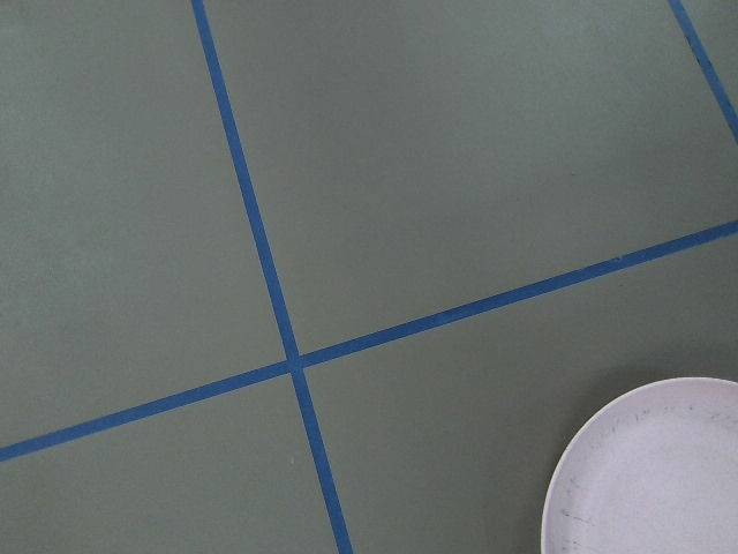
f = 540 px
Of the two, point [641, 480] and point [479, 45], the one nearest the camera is point [641, 480].
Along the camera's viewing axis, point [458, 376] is 16.1 inches out.
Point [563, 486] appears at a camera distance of 14.9 inches.
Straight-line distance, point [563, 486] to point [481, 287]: 6.1 inches.
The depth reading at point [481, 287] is 16.6 inches.
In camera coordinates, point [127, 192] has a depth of 17.5 inches.
